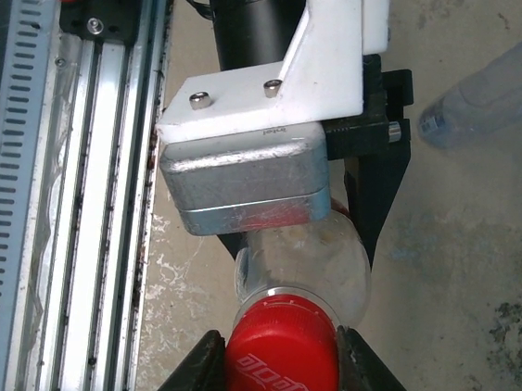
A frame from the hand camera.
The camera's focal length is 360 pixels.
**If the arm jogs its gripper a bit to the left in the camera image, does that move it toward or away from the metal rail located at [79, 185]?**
Toward.

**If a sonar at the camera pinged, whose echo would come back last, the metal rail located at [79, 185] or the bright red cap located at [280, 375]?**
The metal rail.

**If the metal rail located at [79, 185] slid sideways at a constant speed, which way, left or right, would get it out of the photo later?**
Right.

